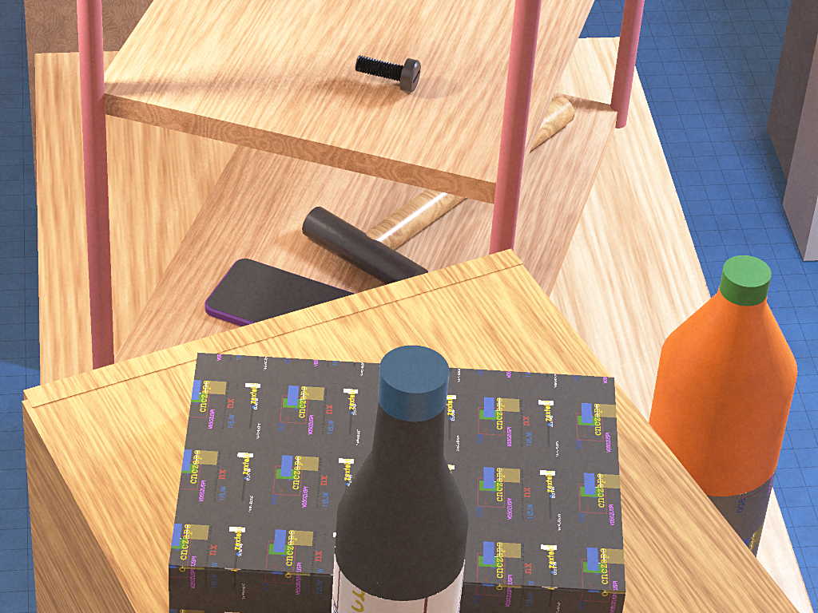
Give me the depth of the book near (318, 436).
1. 2.0 ft 2. 4.2 ft 3. 0.5 ft 4. 1.0 ft
Answer:
2.
Give me the depth of point (751, 85).
1. 6.6 ft 2. 10.4 ft
Answer:
2.
Give me the depth of point (717, 483).
1. 14.7 ft 2. 8.6 ft 3. 5.1 ft
Answer:
3.
Give me the depth of the bottle near (403, 500).
1. 10.3 ft 2. 6.0 ft 3. 17.9 ft 4. 3.5 ft
Answer:
4.
Give me the depth of the bolt near (392, 71).
1. 2.0 ft 2. 5.4 ft 3. 8.8 ft 4. 3.3 ft
Answer:
2.
Give me the depth of the hammer near (403, 220).
1. 3.6 ft 2. 6.3 ft
Answer:
2.
